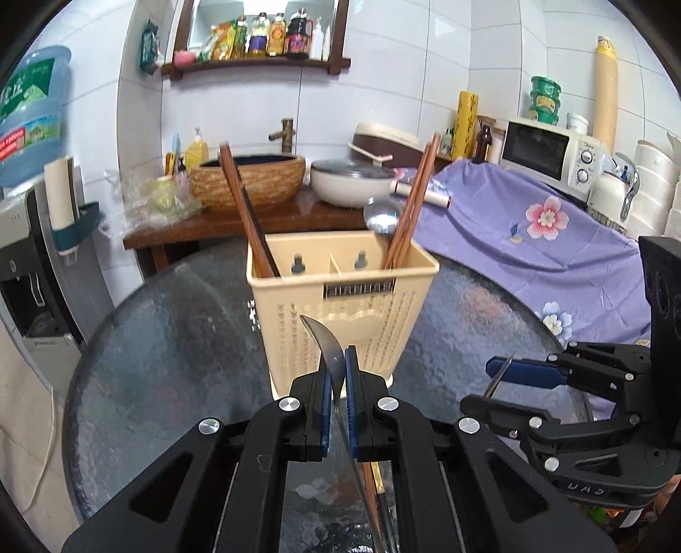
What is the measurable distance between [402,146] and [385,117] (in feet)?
0.928

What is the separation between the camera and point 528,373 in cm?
13.0

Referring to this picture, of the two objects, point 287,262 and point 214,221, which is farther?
point 214,221

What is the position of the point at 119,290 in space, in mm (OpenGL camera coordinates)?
(-779, -15, -678)

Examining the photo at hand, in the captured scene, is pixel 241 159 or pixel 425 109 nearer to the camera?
pixel 241 159

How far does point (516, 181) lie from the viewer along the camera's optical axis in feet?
2.489

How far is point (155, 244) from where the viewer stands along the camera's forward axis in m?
0.603

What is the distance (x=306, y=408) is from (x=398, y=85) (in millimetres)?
1334

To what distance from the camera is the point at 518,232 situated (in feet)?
2.358

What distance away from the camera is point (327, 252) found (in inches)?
9.22

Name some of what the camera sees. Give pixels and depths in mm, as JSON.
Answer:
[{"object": "spoon", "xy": [325, 345], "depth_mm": 106}]

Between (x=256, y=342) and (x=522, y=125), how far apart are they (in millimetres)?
1183

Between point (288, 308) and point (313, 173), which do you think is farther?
point (313, 173)

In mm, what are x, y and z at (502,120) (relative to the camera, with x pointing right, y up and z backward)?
(763, 781, -865)

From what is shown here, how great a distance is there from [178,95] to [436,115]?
121.7cm

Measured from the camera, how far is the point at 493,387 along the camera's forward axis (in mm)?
133

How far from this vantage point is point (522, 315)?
0.409 m

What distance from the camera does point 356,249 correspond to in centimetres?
24.1
